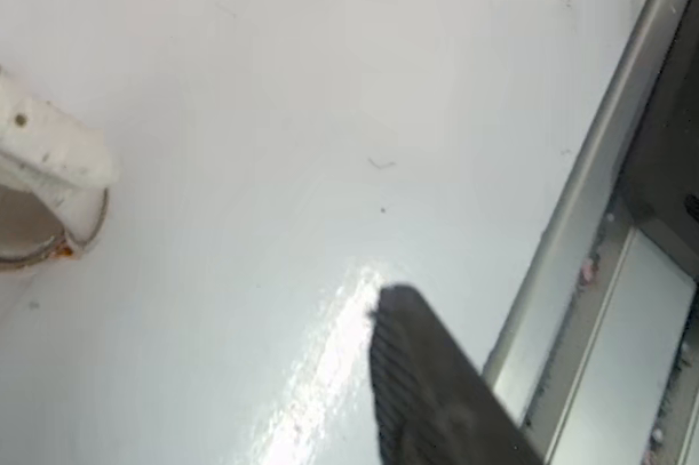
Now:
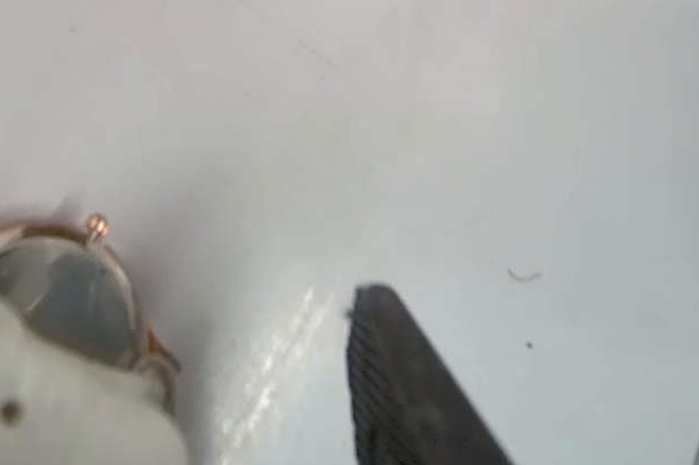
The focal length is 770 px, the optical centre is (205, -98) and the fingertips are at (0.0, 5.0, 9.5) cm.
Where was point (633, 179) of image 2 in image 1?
[478, 100]
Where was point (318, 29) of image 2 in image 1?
out of view
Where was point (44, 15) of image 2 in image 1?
out of view
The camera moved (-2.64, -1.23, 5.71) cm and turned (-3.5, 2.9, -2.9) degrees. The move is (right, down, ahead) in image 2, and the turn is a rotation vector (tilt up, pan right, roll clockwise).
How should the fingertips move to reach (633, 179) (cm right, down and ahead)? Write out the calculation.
Same point in image 1: (478, 100)
Lens distortion: small
With the camera's turn undone = (478, 100) rotated by (3.5, -2.9, 2.9) degrees = (423, 60)
Parallax in x = 423 − 633 = -210 px
Pixels from centre = 423 − 205 = 218 px
Depth = (focal length × move right − pixels from centre × move ahead) ÷ parallax = (770 × (-2.64) − 218 × 5.71) ÷ (-210) = (-2032.8 − 1244.78) ÷ (-210) = -3277.58 ÷ (-210) = 15.6 cm
Right of the camera ≈ 8.7 cm
Down from the camera ≈ 5.3 cm
From the fingertips = (right, down, depth) − fingertips = (8.7, 5.3, 15.6) − (0.0, 5.0, 9.5) = (8.7, 0.3, 6.1) cm
Between the fingers? no
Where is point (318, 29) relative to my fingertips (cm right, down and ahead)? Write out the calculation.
Same point in image 1: out of view, so can't triangulate
Depth ≈ 14.4 cm
Right of the camera ≈ 2.1 cm
Down from the camera ≈ 2.2 cm
From the fingertips = (right, down, depth) − fingertips = (2.1, 2.2, 14.4) − (0.0, 5.0, 9.5) = (2.1, -2.8, 4.9) cm
Between the fingers? no
